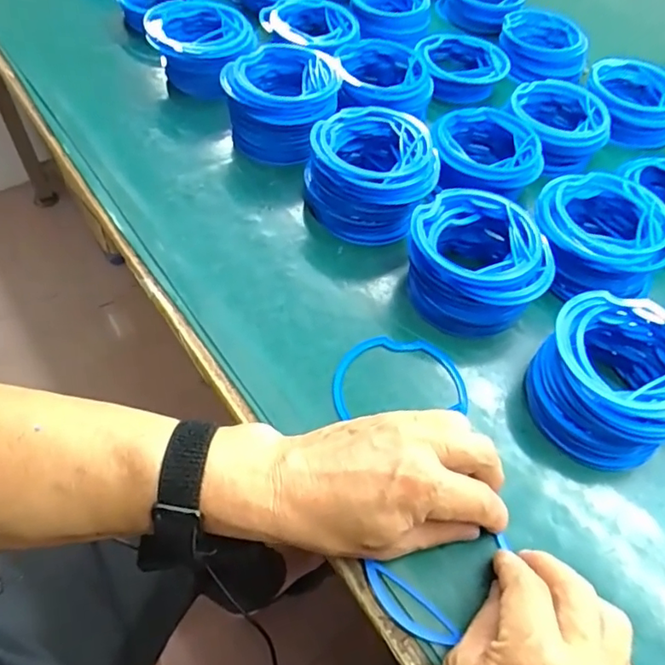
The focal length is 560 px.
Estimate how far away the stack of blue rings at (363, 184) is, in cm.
48.6
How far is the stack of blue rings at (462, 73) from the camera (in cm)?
63.4
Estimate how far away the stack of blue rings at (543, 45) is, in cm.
66.7
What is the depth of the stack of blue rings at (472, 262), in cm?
43.7
